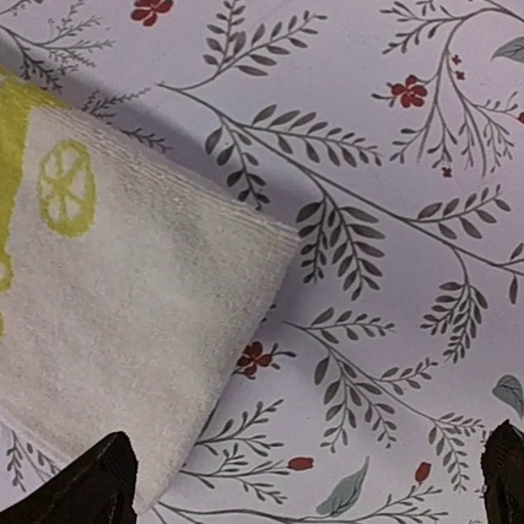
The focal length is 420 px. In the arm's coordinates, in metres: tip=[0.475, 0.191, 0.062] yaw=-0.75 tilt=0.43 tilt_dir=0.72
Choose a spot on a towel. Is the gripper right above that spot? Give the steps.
Towel: at (91, 286)
Spot straight below the gripper: (302, 386)
Error right in the image ≈ -0.072 m
Error up in the image ≈ 0.039 m
Image right, in the arm's axes = (cos(yaw), sin(yaw)) = (cos(-0.75), sin(-0.75)) = (0.732, -0.682)
Image up, in the arm's axes = (-sin(yaw), cos(yaw)) = (0.682, 0.732)
Move = error right × image right + error up × image up = -0.072 × (0.732, -0.682) + 0.039 × (0.682, 0.732) = (-0.026, 0.078) m
Target = tip + move = (0.475, 0.191) + (-0.026, 0.078) = (0.449, 0.269) m
Length of the move = √((-0.026)² + 0.078²) = 0.082 m
Lined up (within 0.02 m)? 0.082 ≥ 0.02, so no
